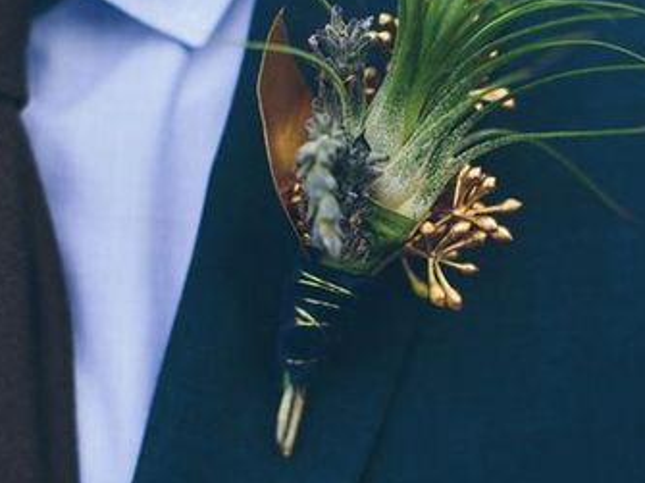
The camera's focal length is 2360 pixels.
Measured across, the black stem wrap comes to 0.018 meters.
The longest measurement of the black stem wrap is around 0.035 meters.
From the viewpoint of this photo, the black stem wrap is 0.686 meters away.
